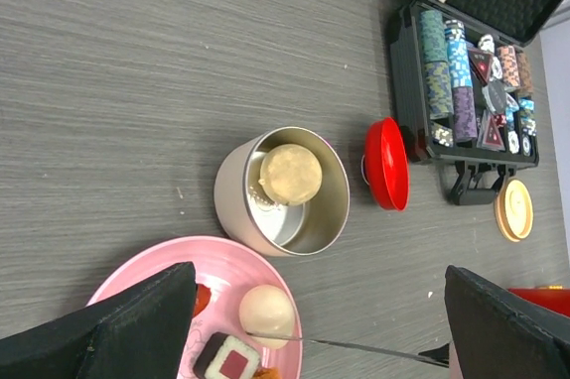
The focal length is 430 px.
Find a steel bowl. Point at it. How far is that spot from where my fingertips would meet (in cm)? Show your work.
Where the fingertips would meet: pixel (318, 270), depth ≈ 14.9 cm
Steel bowl: pixel (237, 191), depth ≈ 35.3 cm
Ahead = object depth - fingertip depth = 35.3 - 14.9 = 20.4 cm
Right of the fingertips ≈ -6.9 cm
Down from the fingertips ≈ -4.0 cm
Total distance = sqrt(ahead^2 + right^2 + down^2) = sqrt(20.4^2 + (-6.9)^2 + (-4.0)^2) = 21.9 cm
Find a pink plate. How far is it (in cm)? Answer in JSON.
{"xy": [237, 266], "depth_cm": 38.4}
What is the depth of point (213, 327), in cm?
37.4
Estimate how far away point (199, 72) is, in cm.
39.7
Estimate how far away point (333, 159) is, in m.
0.412
